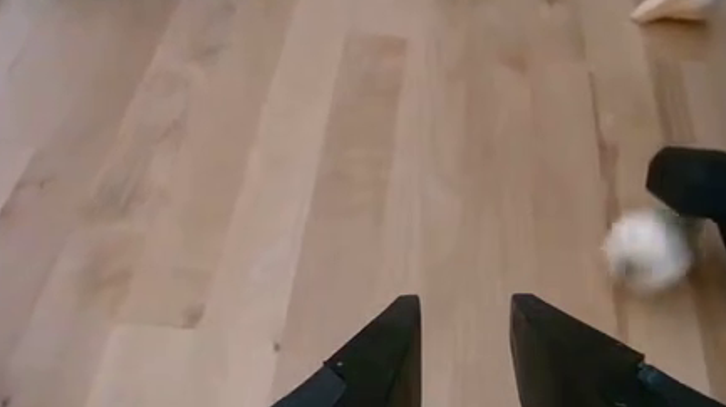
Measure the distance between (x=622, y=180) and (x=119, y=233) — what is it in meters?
0.322

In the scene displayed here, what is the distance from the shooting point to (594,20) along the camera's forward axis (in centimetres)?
43.8

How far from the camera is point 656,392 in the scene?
6.2 centimetres

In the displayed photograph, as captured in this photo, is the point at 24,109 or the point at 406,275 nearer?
the point at 406,275

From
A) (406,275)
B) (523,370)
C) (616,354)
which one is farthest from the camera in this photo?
(406,275)

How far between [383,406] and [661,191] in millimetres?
260

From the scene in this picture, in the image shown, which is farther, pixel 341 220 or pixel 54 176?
pixel 54 176

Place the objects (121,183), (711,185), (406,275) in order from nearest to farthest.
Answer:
1. (711,185)
2. (406,275)
3. (121,183)

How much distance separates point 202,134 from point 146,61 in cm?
8.9

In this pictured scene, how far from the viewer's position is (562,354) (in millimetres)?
75

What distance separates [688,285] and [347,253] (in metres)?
0.205

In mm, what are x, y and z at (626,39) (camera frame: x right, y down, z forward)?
(212, -133, 426)

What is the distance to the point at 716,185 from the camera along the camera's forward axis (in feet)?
0.819

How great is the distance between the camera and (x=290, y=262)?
12.84 inches

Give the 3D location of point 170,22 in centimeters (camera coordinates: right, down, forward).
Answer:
(-15.0, -14.1, 44.8)

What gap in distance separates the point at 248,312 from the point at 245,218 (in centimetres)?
6.3

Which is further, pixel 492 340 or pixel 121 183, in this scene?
pixel 121 183

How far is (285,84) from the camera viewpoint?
0.407 meters

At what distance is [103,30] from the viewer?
1.455ft

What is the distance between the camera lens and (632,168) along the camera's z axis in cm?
35.4

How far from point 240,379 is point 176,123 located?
0.622 feet

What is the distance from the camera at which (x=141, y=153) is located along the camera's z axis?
14.81 inches

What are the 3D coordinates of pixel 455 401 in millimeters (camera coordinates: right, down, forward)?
(48, 104, 276)
